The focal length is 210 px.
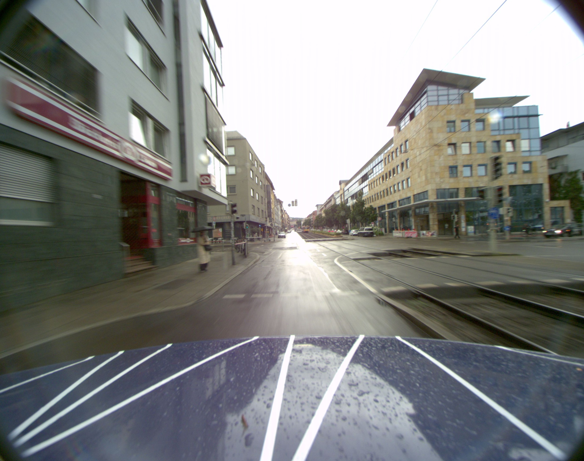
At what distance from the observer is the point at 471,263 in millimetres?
8477

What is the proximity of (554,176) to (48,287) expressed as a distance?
62.5m

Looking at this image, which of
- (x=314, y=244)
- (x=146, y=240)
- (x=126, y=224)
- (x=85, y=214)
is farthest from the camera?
(x=314, y=244)

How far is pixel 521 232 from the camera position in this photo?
25591mm

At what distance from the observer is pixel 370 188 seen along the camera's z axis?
2132 inches

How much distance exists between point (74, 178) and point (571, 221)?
199 ft

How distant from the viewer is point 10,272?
4.27 meters

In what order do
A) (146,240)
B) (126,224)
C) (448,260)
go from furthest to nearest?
(448,260) > (146,240) > (126,224)

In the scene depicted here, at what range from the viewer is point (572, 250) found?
475 inches

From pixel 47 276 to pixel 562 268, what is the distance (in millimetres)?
15207

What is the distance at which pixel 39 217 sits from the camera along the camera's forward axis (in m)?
5.17

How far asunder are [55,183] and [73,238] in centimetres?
146

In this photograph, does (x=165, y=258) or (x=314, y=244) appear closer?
(x=165, y=258)

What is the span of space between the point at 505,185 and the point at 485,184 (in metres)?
2.88

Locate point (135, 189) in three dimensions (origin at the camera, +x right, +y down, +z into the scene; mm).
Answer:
(-6599, -1794, 8571)

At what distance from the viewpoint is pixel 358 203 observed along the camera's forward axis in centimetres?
5128

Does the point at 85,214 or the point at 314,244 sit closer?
the point at 85,214

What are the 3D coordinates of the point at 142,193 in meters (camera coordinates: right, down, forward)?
(-7.51, -1.99, 10.24)

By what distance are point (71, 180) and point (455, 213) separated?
35.6 m

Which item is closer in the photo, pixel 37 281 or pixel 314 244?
pixel 37 281

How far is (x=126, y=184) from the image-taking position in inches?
326

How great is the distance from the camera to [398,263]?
9.38 metres

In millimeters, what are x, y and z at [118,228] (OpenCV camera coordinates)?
(-6326, -165, 7437)
